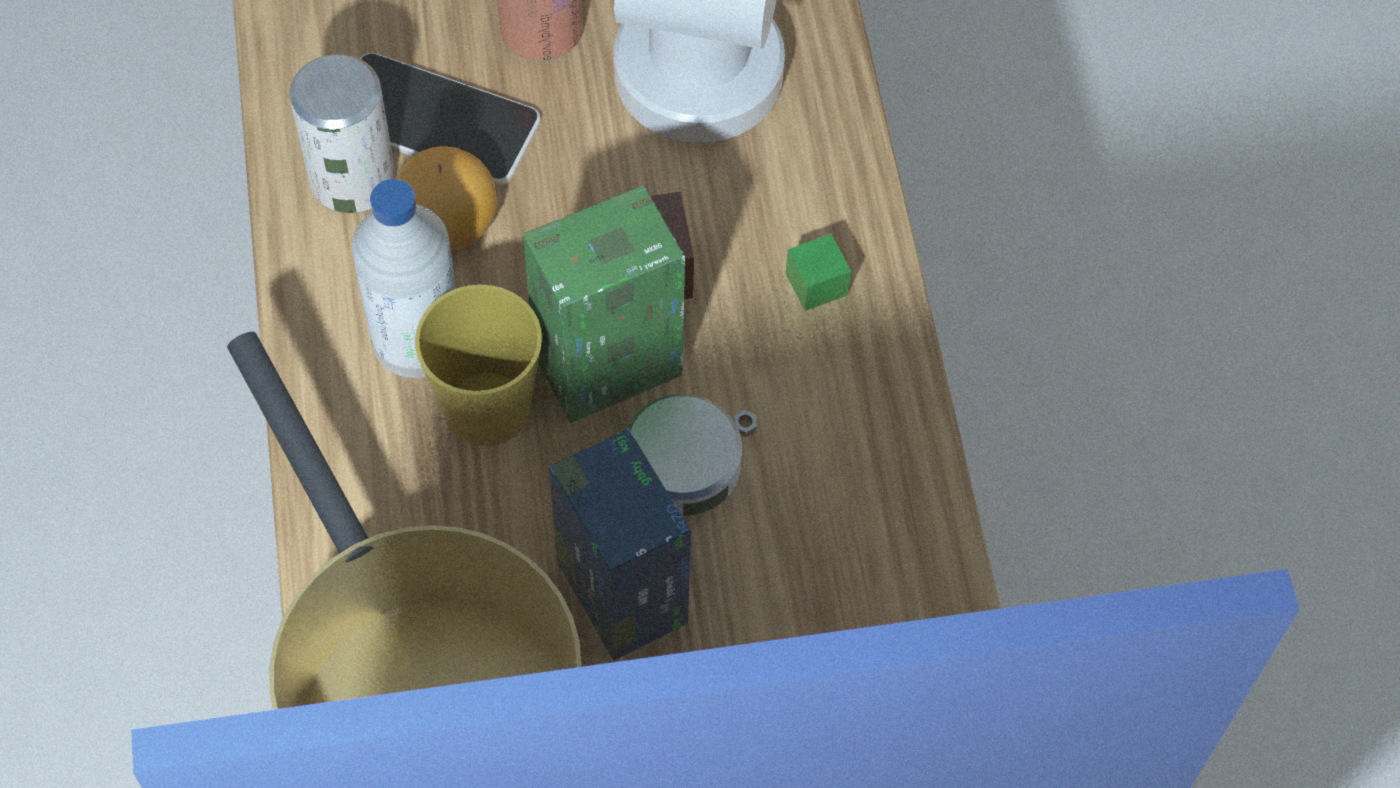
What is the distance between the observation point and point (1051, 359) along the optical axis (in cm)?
246.9

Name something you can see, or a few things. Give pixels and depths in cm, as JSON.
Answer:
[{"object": "phone", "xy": [453, 117], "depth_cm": 186.3}, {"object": "bottle", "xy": [400, 272], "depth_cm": 163.9}]

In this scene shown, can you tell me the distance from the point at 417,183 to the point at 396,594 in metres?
0.313

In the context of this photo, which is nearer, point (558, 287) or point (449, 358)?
point (558, 287)

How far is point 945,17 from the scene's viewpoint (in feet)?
8.773

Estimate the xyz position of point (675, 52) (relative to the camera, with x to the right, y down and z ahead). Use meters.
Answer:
(-0.019, -0.259, 1.813)

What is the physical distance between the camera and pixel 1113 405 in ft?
8.022

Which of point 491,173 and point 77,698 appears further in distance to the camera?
point 77,698

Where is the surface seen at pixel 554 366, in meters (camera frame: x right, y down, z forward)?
(-0.104, -0.020, 1.712)

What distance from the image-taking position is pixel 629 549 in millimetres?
1531

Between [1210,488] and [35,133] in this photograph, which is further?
[35,133]

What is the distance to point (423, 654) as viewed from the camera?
1655 mm

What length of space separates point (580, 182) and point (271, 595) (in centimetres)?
68.5

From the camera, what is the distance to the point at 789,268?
1794 mm

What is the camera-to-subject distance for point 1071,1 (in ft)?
8.818

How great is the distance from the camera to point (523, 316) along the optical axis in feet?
5.523

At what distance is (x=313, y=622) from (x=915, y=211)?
1.128m

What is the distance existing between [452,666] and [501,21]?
0.535 meters
